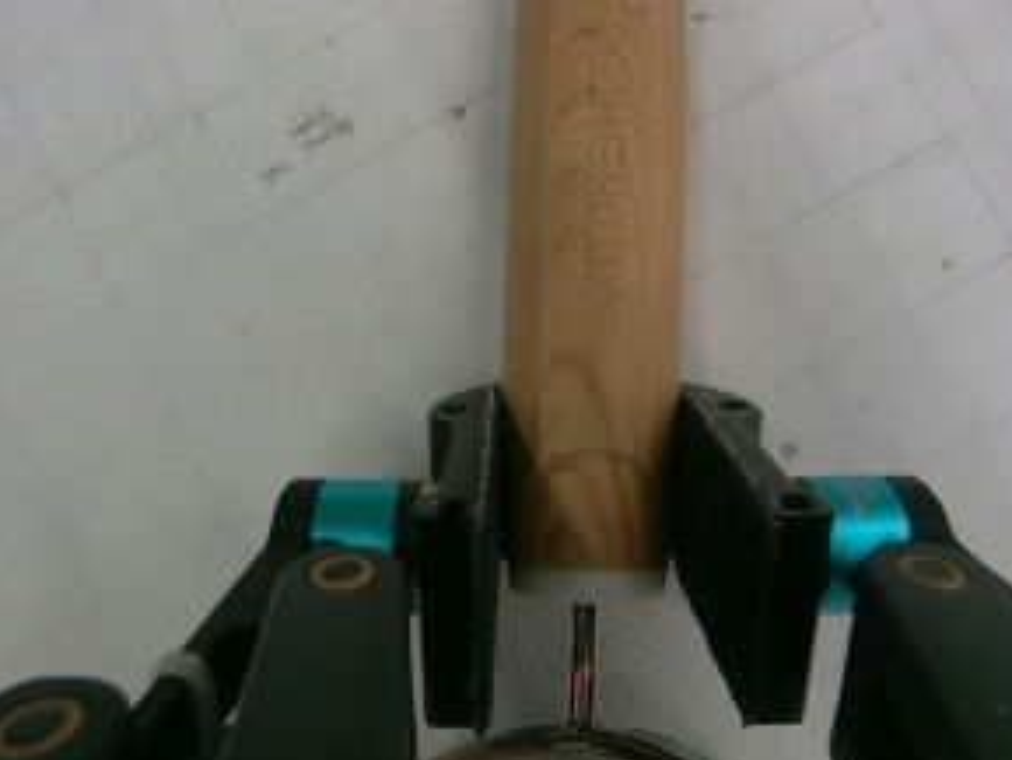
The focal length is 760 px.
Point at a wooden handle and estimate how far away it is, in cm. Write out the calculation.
Location: (593, 330)
Edge pixels: (510, 292), (681, 296)
Span in the image = √((681 − 510)² + (296 − 292)²) = 171 px
Real span ≈ 1.9 cm
Depth = focal length × real span / span in the image = 760 × 1.9 / 171 = 8.4 cm
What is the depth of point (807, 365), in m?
0.108
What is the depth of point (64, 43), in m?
0.117
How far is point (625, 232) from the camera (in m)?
0.082
